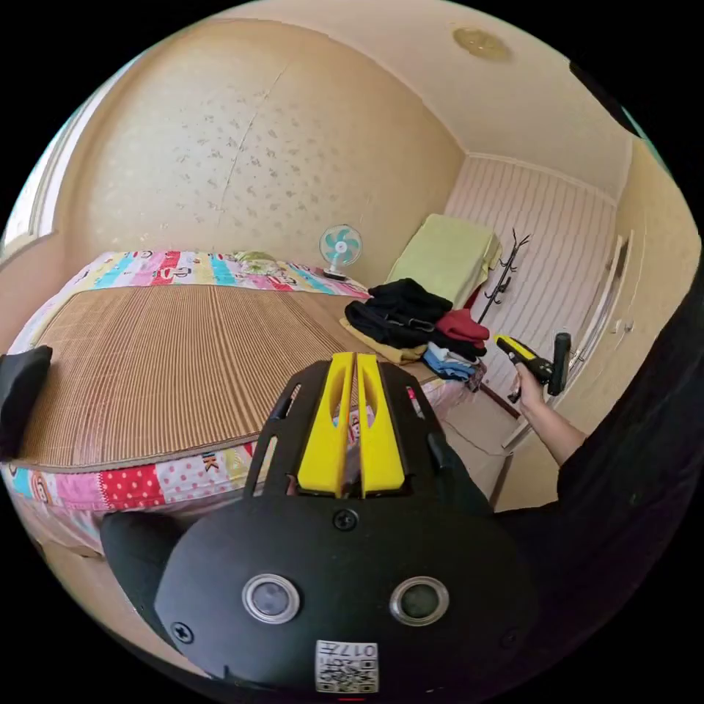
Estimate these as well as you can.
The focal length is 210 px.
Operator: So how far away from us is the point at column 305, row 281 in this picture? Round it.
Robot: About 163 cm.
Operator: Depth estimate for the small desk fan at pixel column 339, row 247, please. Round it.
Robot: About 192 cm.
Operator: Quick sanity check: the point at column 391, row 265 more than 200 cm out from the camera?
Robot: Yes.
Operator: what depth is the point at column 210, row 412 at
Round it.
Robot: About 40 cm.
